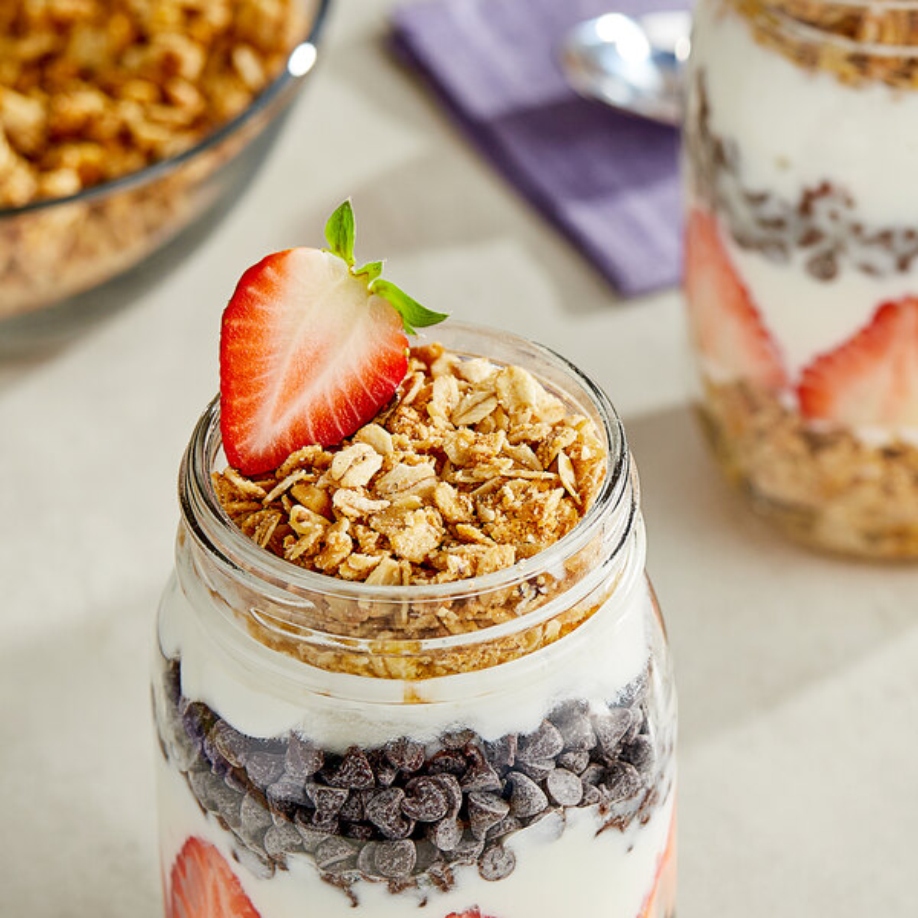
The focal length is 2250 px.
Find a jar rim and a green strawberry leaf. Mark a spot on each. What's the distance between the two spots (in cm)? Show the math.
Jar rim: at (308, 583), depth ≈ 30.8 cm
Green strawberry leaf: at (406, 306), depth ≈ 33.5 cm
Difference across the image ≈ 4.2 cm
Depth difference = 33.5 − 30.8 = 2.7 cm
Total distance = √(difference across the image² + depth difference²) = √(4.2² + 2.7²) = 5.0 cm
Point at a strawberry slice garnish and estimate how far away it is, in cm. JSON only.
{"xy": [309, 351], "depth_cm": 33.4}
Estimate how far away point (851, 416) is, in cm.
45.4
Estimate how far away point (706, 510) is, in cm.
49.5
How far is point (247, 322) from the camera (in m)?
0.332
